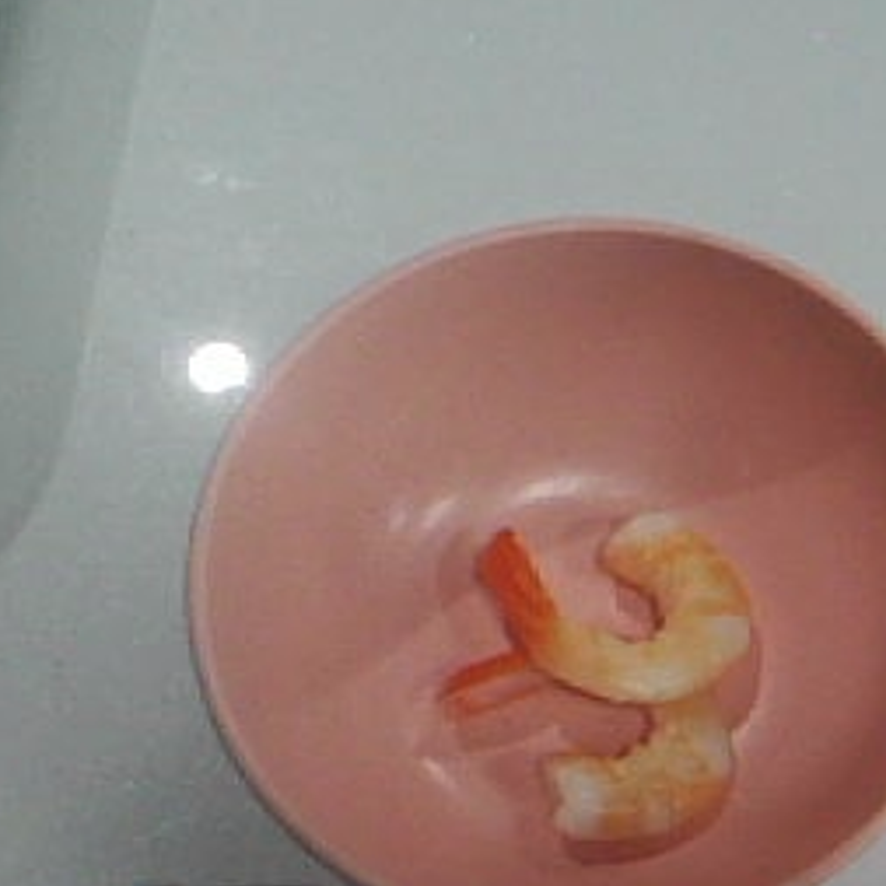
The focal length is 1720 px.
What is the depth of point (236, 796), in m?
0.334
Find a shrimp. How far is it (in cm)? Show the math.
Pixel: (667, 782)
Endpoints: (559, 804), (728, 747)
Apparent span = √((728 − 559)² + (804 − 747)²) = 178 px
Real span ≈ 3.3 cm
Depth = focal length × real span ÷ apparent span = 1720 × 3.3 ÷ 178 = 31.9 cm
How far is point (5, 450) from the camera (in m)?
0.363
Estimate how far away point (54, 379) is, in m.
0.370
